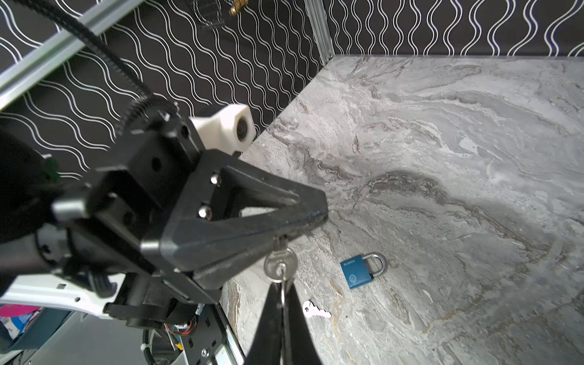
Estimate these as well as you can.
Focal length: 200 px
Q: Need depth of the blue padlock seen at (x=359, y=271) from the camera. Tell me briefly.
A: The depth is 300 millimetres.
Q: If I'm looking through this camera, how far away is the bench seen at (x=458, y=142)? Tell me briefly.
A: Looks like 356 millimetres.
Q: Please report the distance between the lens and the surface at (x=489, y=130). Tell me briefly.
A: Looks like 345 millimetres.
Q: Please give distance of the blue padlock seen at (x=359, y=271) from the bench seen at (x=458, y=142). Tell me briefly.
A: My estimate is 275 millimetres.
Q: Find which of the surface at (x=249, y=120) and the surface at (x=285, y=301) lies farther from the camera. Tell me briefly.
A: The surface at (x=249, y=120) sits farther back.
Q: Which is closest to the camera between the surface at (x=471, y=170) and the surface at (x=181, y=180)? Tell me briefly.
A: The surface at (x=181, y=180) is in front.
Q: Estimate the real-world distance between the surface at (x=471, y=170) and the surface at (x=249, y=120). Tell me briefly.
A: 358 millimetres or so.
